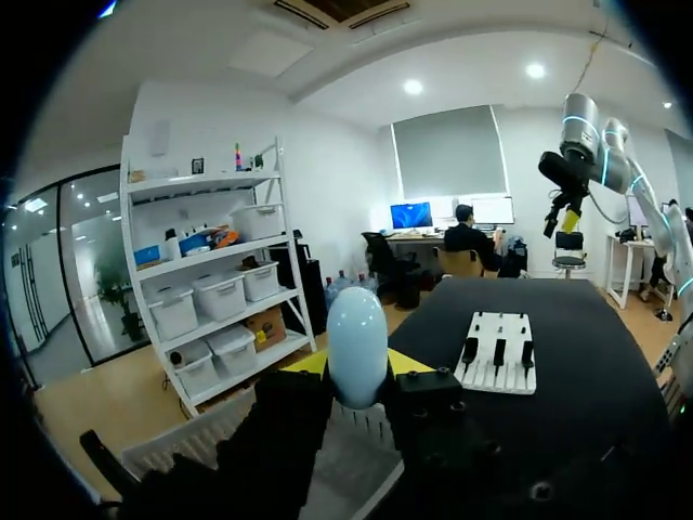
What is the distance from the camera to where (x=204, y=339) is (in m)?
1.311

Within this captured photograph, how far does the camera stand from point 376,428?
23.4 cm

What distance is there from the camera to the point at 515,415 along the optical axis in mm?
219

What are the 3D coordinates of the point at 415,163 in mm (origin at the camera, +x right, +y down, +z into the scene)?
(864, -1510, 3090)

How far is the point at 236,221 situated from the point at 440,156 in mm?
2752

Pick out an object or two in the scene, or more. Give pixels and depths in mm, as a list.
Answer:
- grey blind (449, 152): 2730 mm

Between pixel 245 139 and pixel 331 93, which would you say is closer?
pixel 245 139

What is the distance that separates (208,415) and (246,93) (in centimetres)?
251.0

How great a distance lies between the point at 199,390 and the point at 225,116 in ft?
7.288

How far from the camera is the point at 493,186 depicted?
8.165 ft

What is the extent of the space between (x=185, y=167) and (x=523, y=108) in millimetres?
3834

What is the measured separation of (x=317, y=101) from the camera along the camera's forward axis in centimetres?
214.0

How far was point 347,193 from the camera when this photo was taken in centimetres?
279.1

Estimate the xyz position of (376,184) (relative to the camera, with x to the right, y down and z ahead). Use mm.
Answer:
(285, -1193, 3269)

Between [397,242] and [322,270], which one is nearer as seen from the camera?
[322,270]

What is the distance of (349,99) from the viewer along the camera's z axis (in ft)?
7.146

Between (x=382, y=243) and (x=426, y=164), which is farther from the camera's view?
(x=426, y=164)

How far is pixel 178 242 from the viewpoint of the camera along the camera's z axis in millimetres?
1039
